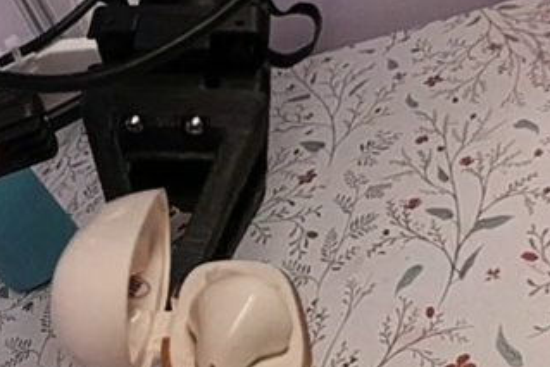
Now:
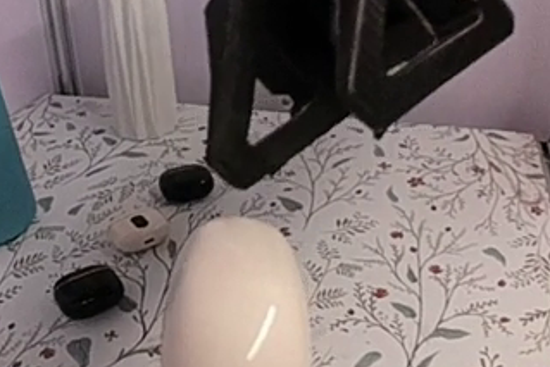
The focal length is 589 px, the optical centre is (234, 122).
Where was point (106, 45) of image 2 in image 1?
hidden
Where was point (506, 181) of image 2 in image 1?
[525, 48]
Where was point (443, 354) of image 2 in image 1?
[488, 246]
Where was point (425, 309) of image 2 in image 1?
[461, 205]
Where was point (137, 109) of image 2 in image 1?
hidden
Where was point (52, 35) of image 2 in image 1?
hidden
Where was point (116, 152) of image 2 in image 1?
hidden
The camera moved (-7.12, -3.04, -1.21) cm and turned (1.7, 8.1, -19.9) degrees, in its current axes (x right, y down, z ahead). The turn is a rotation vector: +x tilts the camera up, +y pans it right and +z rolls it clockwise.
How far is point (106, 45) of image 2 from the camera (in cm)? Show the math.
Match in image 1: hidden, so can't triangulate
Depth ~ 67.3 cm
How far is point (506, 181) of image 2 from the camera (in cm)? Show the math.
Match in image 1: (525, 48)
Lens distortion: too large to triangulate
Depth ~ 56.8 cm
